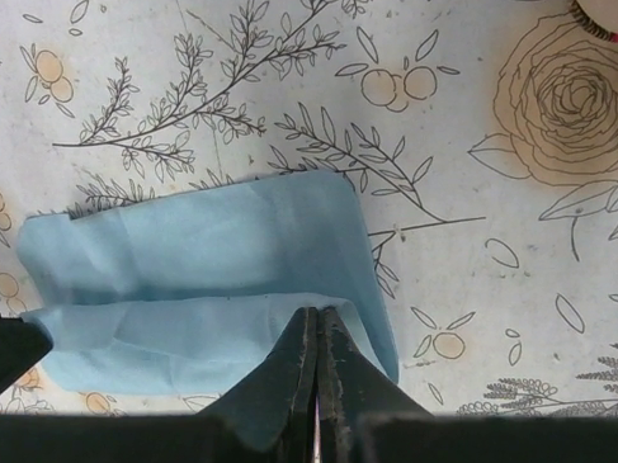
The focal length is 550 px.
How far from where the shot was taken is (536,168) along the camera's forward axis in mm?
135

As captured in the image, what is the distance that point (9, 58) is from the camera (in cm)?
17.8

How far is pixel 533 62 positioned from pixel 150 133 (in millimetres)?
110

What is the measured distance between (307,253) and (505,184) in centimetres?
6.0

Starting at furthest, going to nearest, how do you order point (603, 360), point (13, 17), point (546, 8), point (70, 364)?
point (70, 364) > point (13, 17) > point (603, 360) > point (546, 8)

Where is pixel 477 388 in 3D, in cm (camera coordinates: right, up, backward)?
(5.1, -4.8, -16.4)

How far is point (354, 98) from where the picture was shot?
0.475ft

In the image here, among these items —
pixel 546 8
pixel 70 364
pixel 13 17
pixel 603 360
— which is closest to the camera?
pixel 546 8

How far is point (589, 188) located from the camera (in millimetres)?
133

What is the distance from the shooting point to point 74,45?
0.168 m

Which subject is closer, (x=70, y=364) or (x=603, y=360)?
(x=603, y=360)

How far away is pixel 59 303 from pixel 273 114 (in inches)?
4.65

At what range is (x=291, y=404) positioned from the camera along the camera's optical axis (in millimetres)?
82

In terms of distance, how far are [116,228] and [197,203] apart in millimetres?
33

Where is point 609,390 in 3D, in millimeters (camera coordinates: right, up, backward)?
(84, -44, -149)

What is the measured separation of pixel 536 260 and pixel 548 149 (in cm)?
3.0

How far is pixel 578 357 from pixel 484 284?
0.033m

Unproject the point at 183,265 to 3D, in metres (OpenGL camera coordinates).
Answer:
(-0.042, -0.012, -0.183)

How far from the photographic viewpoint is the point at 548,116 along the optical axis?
13.0 cm

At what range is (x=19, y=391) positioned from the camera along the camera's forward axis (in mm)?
244

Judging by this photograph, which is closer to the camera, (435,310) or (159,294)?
(435,310)

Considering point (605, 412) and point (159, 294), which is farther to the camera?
point (159, 294)

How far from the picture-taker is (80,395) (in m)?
0.230
